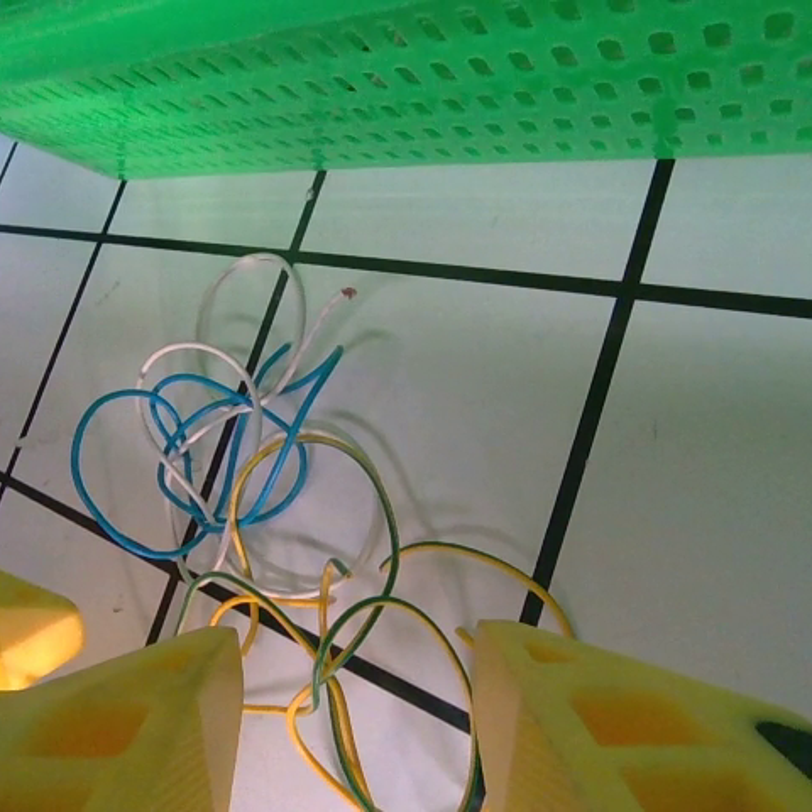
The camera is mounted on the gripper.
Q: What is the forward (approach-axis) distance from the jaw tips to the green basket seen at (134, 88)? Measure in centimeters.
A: The gripper's remaining advance to be level with the green basket seen at (134, 88) is 10.5 cm.
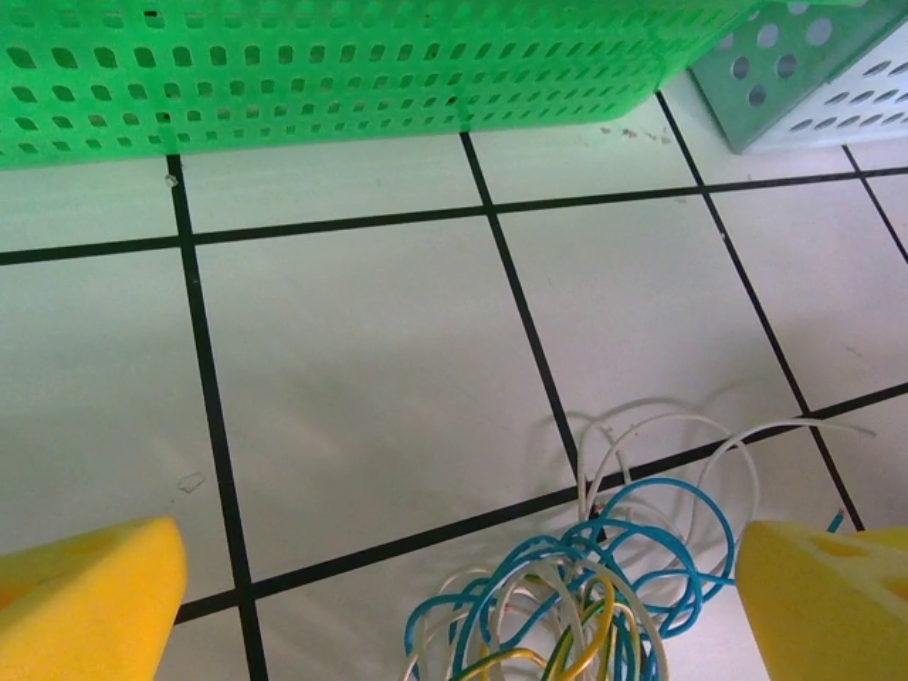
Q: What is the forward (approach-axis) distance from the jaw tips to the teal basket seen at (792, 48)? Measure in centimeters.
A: The gripper's remaining advance to be level with the teal basket seen at (792, 48) is 16.7 cm.
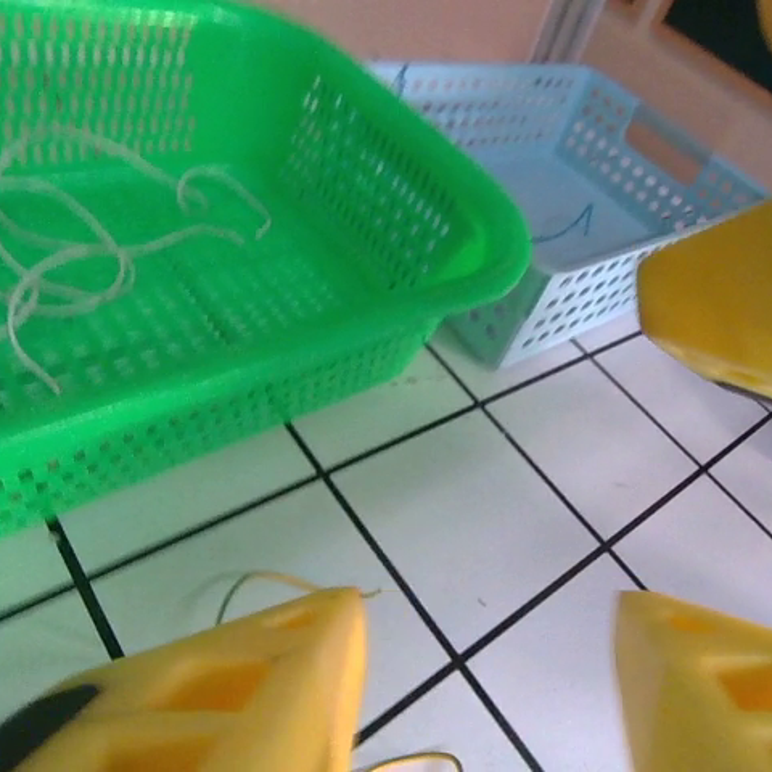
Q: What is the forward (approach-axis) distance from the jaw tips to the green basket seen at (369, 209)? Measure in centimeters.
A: The gripper's remaining advance to be level with the green basket seen at (369, 209) is 29.6 cm.
